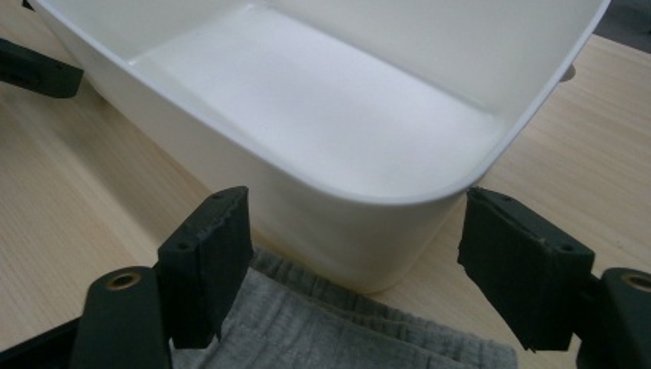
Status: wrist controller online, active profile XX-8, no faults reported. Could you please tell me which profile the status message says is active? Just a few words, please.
XX-8
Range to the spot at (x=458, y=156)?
221 mm
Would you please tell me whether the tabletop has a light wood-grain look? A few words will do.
Yes, it does
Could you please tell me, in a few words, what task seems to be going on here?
Putting grey cloth into a container
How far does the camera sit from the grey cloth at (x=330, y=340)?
150 mm
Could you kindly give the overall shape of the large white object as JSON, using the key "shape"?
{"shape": "rounded rectangle"}
